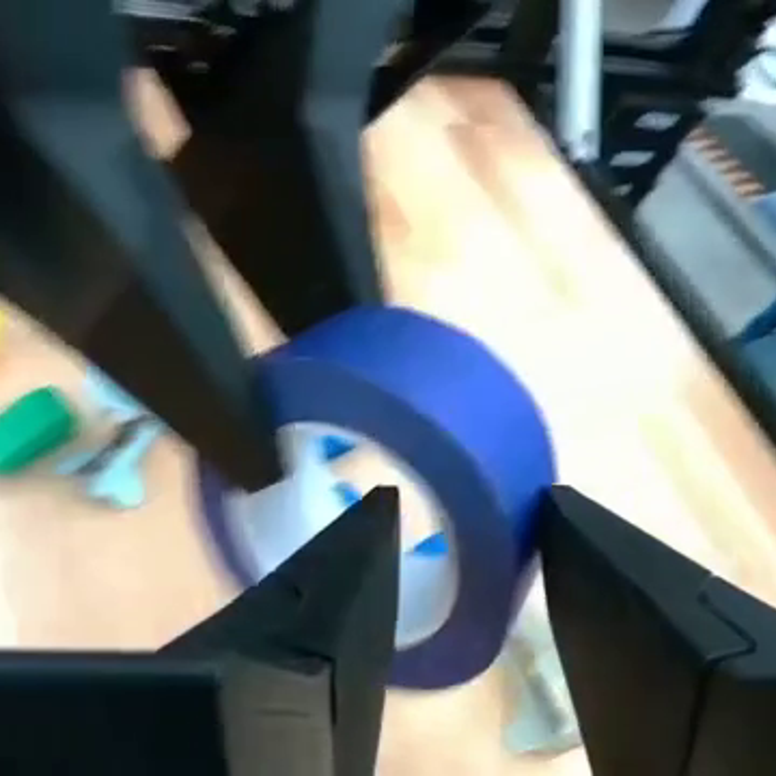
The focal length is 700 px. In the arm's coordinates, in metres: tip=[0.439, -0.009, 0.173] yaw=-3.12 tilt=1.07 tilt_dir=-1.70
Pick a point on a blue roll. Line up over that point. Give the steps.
Blue roll: pixel (384, 378)
Going straight down, the gripper lands at: (467, 516)
Gap right in the picture ≈ -0.019 m
Gap up in the picture ≈ 0.007 m
Picture right, in the arm's axes = (cos(yaw), sin(yaw)) = (cos(-3.12), sin(-3.12)) = (-1.000, -0.022)
Picture up, in the arm's axes = (-sin(yaw), cos(yaw)) = (0.022, -1.000)
Move = gap right × picture right + gap up × picture up = -0.019 × (-1.000, -0.022) + 0.007 × (0.022, -1.000) = (0.019, -0.007) m
New position = tip + move = (0.439, -0.009) + (0.019, -0.007) = (0.458, -0.016) m
Distance to move = √(0.019² + (-0.007)²) = 0.02025 m
Lined up before the move (within 0.02 m)? 0.02025 ≥ 0.02, so no
